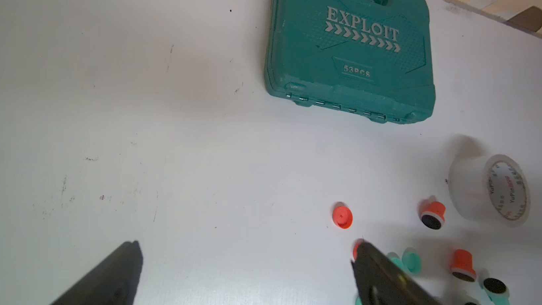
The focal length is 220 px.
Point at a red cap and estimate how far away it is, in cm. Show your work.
Position in the image: (463, 271)
Endpoints: (461, 279), (468, 252)
Size in pixels = √((468 − 461)² + (279 − 252)²) = 28 px
Actual size ≈ 3.8 cm
Distance = focal length × actual size ÷ size in pixels = 220 × 3.8 ÷ 28 = 29.9 cm
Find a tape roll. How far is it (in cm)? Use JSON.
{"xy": [489, 191], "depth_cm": 31.5}
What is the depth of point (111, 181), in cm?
24.4
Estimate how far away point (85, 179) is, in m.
0.239
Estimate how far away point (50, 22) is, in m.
0.260
